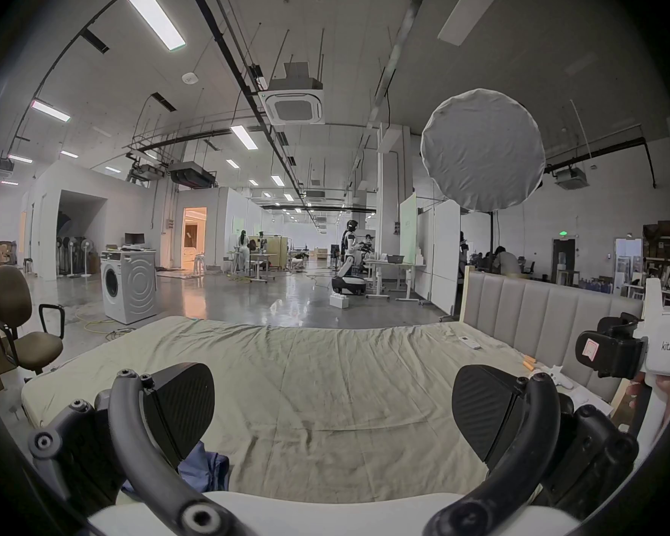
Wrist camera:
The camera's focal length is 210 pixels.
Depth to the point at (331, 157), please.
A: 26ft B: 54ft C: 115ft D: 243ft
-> A
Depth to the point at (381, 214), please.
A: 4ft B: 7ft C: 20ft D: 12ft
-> C
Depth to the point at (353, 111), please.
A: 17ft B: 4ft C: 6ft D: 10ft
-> A
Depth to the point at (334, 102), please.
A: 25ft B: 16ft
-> B
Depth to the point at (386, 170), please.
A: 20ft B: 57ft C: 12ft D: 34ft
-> A
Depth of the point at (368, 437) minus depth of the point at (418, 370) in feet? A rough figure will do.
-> -1ft
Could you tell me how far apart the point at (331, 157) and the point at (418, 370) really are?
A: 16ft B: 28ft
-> B
